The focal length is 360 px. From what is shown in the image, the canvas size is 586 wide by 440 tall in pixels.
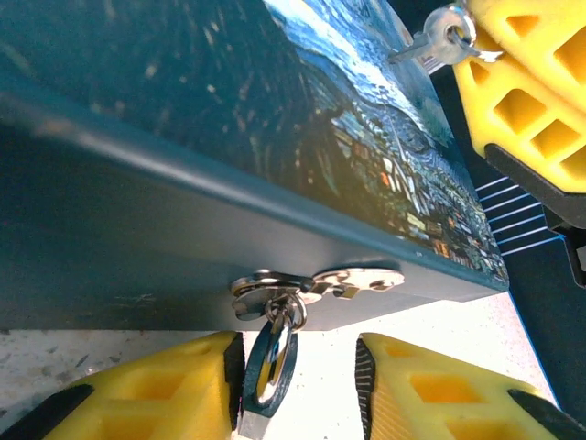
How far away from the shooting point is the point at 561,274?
0.50 meters

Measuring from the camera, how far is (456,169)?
0.12 metres

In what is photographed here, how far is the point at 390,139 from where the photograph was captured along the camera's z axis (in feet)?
0.27

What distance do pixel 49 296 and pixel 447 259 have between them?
0.264 feet

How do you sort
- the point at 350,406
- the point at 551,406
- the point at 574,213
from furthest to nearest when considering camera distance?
1. the point at 350,406
2. the point at 574,213
3. the point at 551,406

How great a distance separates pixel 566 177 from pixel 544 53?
3.6 cm

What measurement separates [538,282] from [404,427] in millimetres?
577

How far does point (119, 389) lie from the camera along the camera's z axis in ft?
0.21

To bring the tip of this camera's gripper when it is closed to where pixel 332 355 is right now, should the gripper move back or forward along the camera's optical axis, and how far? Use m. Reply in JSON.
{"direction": "forward", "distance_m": 0.058}

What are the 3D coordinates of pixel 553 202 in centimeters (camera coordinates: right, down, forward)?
(7.7, -0.5, 10.4)

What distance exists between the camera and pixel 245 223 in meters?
0.05

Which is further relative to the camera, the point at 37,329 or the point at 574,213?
the point at 574,213

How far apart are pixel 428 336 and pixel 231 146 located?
0.741 feet

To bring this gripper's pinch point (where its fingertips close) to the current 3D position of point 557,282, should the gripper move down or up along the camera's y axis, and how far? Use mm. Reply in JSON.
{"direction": "down", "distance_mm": 57}

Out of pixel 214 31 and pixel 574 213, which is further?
pixel 574 213

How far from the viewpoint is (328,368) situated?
145 mm

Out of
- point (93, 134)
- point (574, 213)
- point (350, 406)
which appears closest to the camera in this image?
point (93, 134)

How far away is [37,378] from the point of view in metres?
0.07

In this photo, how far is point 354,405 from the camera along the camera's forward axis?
5.83 inches

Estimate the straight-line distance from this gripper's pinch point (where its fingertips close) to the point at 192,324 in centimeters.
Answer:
2.9

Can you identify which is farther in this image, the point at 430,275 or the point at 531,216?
the point at 531,216

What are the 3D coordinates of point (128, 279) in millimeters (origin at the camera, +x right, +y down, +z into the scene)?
(-28, 10, 61)

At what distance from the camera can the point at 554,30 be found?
0.08m

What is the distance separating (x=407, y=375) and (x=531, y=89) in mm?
76

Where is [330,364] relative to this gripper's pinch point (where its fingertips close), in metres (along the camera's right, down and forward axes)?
(0.015, 0.026, 0.055)

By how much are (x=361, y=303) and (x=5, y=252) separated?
0.300ft

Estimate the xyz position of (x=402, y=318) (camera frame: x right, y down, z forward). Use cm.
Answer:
(6.6, 5.9, 21.3)
